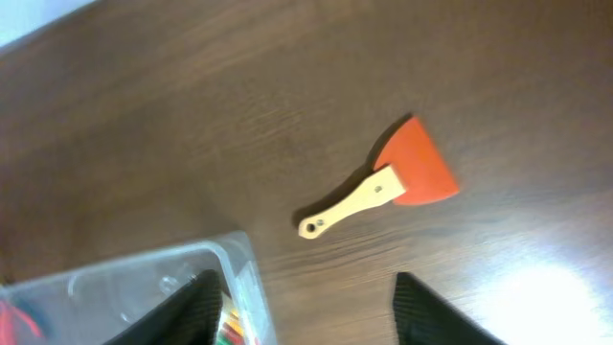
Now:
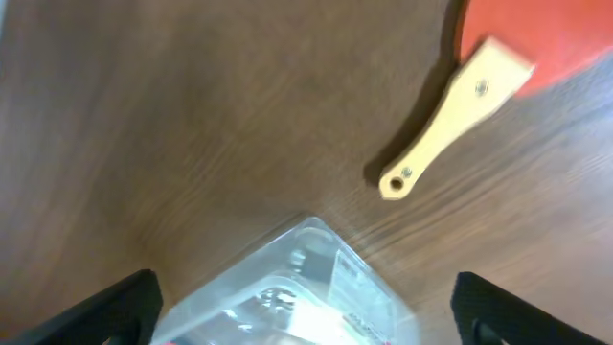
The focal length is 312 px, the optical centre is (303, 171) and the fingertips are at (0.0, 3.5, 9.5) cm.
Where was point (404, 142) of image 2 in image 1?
[325, 205]
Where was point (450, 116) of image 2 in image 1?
[357, 198]
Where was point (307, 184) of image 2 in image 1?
[251, 207]
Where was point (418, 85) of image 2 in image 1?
[348, 174]
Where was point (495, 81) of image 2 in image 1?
[385, 189]
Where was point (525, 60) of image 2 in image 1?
[404, 184]
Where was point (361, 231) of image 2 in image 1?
[271, 258]
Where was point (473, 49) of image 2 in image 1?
[381, 167]
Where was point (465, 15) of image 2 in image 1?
[383, 148]
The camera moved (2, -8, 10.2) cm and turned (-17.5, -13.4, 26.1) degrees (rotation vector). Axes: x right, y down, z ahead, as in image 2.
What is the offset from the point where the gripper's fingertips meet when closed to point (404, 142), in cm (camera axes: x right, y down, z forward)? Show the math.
Same point in image 1: (325, 205)
Lens distortion: small
With the camera's turn undone = (325, 205) rotated by (17.5, 13.4, -26.1) degrees = (391, 79)
Disparity in y = 79 - 142 = -63 px
Pixels from centre = 79 - 171 = -92 px
Depth = (focal length * move down - pixels from centre * move ahead) / disparity = (312 * (-8) - (-92) * 10.2) / (-63) = (-2496 - (-938.4)) / (-63) = -1557.6 / (-63) = 24.7 cm
Right of the camera = (x - centre x) * depth / focal length = (404 - 303) * 24.7 / 312 = 8.0 cm
Down from the camera = (y - centre y) * depth / focal length = (142 - 171) * 24.7 / 312 = -2.3 cm
Offset = (right, down, depth) - fingertips = (8.0, -2.3, 24.7) - (0.0, 3.5, 9.5) = (8.0, -5.8, 15.2) cm
Between the fingers? no
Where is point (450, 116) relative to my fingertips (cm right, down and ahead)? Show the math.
Same point in image 1: (357, 198)
Lens distortion: small
With the camera's turn undone = (357, 198) rotated by (17.5, 13.4, -26.1) degrees = (422, 55)
Disparity in y = 55 - 116 = -61 px
Pixels from centre = 55 - 171 = -116 px
Depth = (focal length * move down - pixels from centre * move ahead) / disparity = (312 * (-8) - (-116) * 10.2) / (-61) = (-2496 - (-1183.2)) / (-61) = -1312.8 / (-61) = 21.5 cm
Right of the camera = (x - centre x) * depth / focal length = (450 - 303) * 21.5 / 312 = 10.1 cm
Down from the camera = (y - centre y) * depth / focal length = (116 - 171) * 21.5 / 312 = -3.8 cm
Offset = (right, down, depth) - fingertips = (10.1, -3.8, 21.5) - (0.0, 3.5, 9.5) = (10.1, -7.3, 12.0) cm
Between the fingers? no
